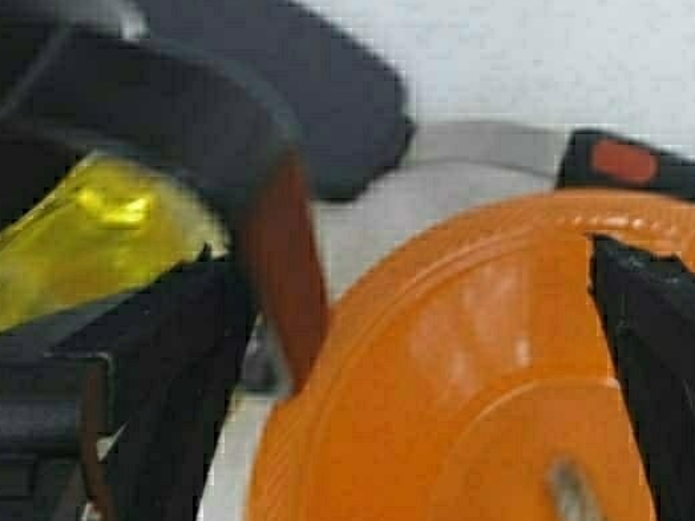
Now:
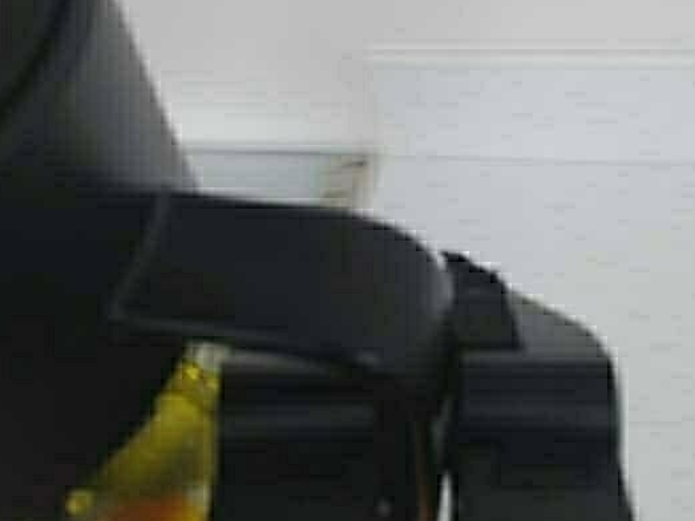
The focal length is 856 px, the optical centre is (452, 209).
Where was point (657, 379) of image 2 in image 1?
out of view
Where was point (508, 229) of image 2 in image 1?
out of view
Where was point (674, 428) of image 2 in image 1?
out of view
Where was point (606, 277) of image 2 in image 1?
out of view
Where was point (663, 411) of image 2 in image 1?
out of view
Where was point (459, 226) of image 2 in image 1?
out of view
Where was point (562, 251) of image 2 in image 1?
out of view
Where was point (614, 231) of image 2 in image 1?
out of view
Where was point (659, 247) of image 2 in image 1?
out of view
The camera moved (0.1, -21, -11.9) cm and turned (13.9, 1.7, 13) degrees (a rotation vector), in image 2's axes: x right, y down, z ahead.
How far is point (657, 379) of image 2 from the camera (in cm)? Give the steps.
Match in image 1: out of view, so can't triangulate
Depth ≈ 51.4 cm
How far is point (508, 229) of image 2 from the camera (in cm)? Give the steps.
Match in image 1: out of view, so can't triangulate
Depth ≈ 58.7 cm
